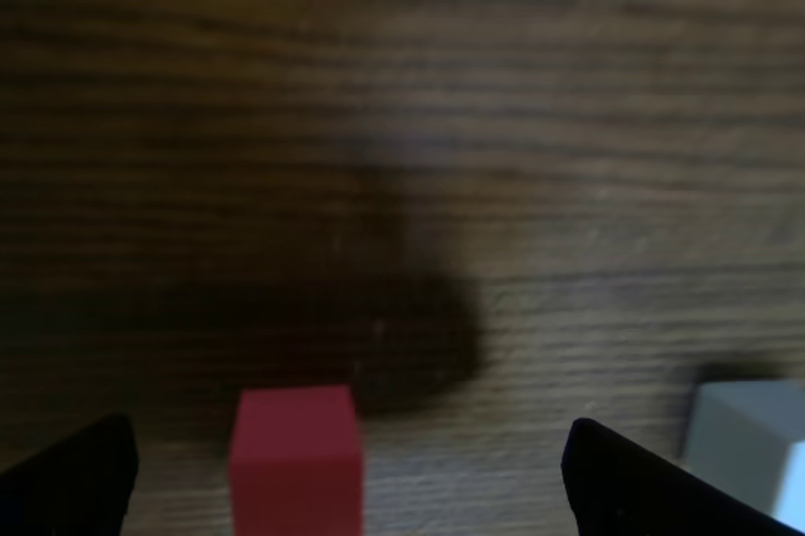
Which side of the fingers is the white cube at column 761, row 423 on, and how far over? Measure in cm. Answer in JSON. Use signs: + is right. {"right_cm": 9.5}
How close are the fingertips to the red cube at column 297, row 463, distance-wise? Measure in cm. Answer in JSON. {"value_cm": 1.2}
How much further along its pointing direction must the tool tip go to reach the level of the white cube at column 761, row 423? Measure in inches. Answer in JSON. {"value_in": 0.7}
